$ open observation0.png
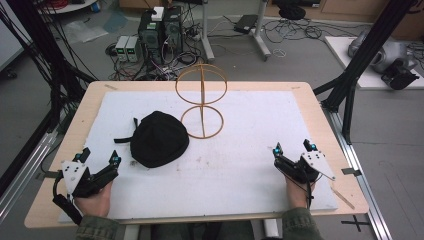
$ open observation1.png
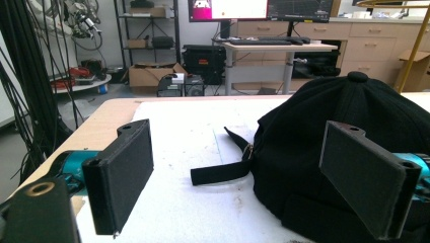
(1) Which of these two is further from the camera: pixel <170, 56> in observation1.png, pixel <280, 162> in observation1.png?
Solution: pixel <170, 56> in observation1.png
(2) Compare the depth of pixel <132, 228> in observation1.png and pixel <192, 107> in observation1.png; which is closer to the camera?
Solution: pixel <132, 228> in observation1.png
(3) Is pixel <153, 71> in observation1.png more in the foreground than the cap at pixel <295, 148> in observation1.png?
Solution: No
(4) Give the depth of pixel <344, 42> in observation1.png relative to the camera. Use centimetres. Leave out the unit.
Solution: 243.7
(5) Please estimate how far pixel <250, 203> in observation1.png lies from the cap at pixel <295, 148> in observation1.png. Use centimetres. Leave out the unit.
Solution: 6.6
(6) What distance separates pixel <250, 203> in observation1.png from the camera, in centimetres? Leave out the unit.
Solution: 20.3
